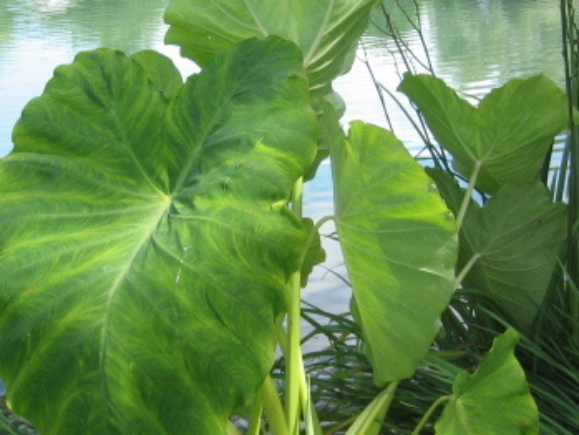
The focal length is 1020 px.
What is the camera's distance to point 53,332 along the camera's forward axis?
121cm

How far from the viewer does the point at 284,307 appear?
1.30 meters

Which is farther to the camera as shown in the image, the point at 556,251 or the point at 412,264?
the point at 556,251

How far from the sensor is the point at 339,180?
1537 millimetres

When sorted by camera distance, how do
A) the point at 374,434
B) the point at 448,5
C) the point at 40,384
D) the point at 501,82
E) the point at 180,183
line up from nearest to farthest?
the point at 40,384
the point at 180,183
the point at 374,434
the point at 501,82
the point at 448,5

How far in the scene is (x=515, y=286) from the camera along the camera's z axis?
6.29ft

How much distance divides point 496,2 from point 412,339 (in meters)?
9.90

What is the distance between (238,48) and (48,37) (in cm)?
893

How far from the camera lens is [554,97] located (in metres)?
1.76

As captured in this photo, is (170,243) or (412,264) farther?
(412,264)

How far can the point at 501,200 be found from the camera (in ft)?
6.07

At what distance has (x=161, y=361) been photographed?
3.94 ft

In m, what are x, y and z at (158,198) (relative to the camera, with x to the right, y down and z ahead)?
(-0.18, -0.03, 1.40)

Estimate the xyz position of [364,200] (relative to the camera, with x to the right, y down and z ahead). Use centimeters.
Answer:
(11, -3, 151)

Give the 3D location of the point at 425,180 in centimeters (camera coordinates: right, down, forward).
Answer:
(20, -5, 149)

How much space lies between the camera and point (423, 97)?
5.79 feet

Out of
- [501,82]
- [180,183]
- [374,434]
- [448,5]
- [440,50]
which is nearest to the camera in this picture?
[180,183]

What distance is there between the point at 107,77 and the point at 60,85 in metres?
0.07

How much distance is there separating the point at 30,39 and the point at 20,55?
0.90 meters

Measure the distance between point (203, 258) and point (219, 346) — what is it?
11 cm

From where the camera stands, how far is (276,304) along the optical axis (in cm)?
127

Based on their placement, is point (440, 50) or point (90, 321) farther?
point (440, 50)

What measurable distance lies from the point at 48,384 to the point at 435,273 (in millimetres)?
597
